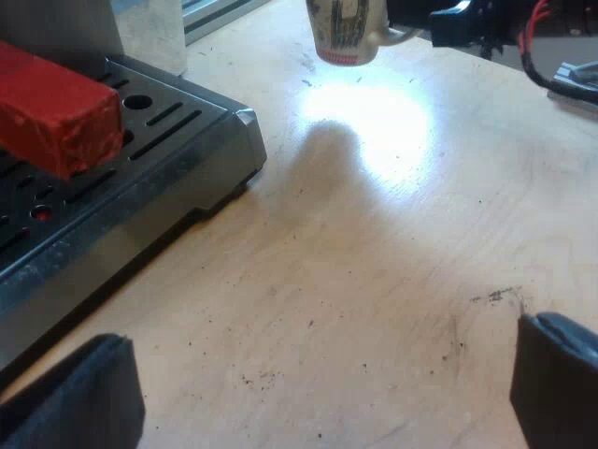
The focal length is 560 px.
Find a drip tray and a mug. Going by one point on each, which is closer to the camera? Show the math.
Drip tray: at (71, 234), depth ≈ 28.3 cm
Mug: at (349, 28), depth ≈ 40.7 cm
Compare the depths: 28.3 < 40.7
Closer to the camera: drip tray
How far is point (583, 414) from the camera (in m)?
0.09
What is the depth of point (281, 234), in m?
0.37
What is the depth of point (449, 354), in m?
0.31
